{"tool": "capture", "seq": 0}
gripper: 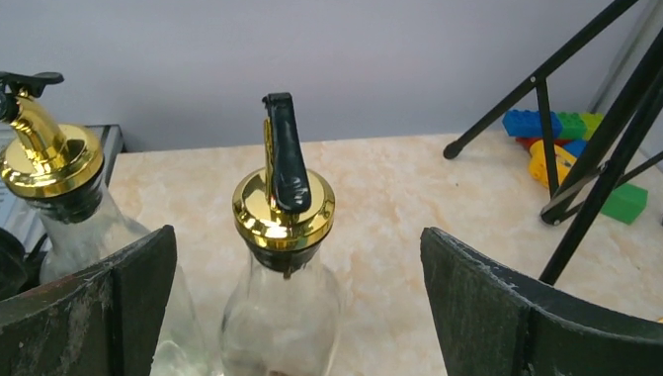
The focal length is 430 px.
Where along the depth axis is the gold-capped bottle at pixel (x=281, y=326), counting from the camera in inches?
6.8 inches.
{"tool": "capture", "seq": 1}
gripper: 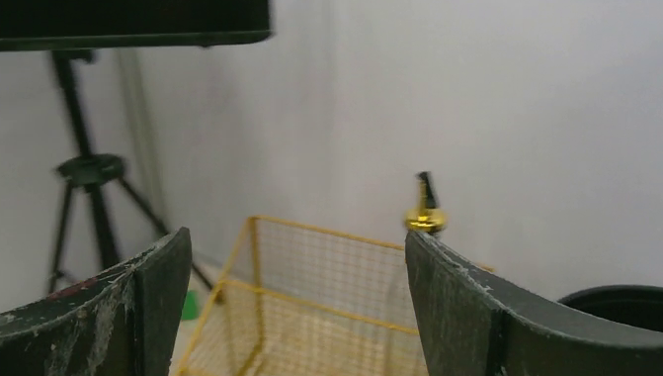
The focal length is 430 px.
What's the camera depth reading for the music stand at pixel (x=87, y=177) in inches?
16.6 inches.
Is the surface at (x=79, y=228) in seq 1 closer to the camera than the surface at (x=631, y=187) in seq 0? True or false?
False.
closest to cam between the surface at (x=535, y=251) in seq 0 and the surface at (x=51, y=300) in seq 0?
The surface at (x=51, y=300) in seq 0.
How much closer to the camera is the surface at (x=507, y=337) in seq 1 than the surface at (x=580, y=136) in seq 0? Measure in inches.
19.1 inches.
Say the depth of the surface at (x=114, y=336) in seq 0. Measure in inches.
3.9 inches.
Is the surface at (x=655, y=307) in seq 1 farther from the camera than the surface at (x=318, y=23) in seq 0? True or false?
False.
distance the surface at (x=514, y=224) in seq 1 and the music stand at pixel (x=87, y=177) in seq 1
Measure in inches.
18.3 inches.
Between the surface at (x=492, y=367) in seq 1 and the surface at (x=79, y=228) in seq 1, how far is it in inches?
30.1 inches.
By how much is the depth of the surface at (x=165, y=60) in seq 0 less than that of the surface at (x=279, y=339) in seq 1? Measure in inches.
4.4 inches.
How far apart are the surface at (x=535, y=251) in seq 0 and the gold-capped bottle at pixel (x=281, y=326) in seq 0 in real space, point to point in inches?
15.0 inches.
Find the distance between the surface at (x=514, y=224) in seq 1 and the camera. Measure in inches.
19.5 inches.
